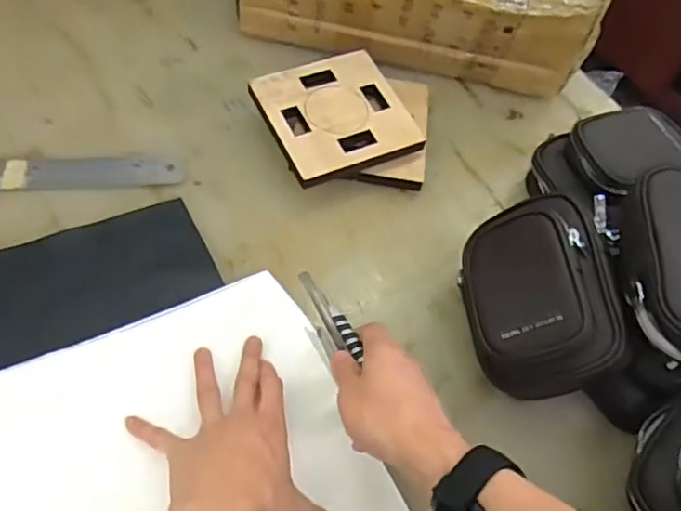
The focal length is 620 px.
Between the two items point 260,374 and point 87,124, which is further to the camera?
point 87,124

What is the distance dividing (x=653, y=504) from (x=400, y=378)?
0.227 m

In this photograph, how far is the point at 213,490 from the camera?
40.2 centimetres

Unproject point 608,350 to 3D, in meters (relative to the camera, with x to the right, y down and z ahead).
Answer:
(0.216, 0.077, 0.498)

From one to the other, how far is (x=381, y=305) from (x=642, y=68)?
1.851 m

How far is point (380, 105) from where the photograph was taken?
697 millimetres

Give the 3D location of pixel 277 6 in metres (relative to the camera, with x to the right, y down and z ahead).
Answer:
(-0.077, -0.305, 0.752)

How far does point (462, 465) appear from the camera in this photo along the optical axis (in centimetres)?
37.8

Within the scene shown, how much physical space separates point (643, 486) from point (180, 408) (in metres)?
0.382

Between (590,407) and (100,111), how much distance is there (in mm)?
611

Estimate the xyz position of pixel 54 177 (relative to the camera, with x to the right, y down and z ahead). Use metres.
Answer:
(-0.300, -0.081, 0.646)

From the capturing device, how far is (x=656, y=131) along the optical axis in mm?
693

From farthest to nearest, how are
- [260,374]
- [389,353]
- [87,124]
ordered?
[87,124] > [260,374] > [389,353]

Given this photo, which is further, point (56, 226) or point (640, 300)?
point (56, 226)

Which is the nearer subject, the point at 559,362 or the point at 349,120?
the point at 559,362

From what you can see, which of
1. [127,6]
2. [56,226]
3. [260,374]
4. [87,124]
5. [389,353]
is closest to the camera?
[389,353]

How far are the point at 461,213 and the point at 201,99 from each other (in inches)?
13.07

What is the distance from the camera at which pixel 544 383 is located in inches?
20.99

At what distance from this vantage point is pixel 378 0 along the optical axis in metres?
0.711

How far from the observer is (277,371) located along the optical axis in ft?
1.820

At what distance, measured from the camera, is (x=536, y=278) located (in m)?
0.513

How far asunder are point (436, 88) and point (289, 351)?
406 millimetres

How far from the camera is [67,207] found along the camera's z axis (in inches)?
24.89
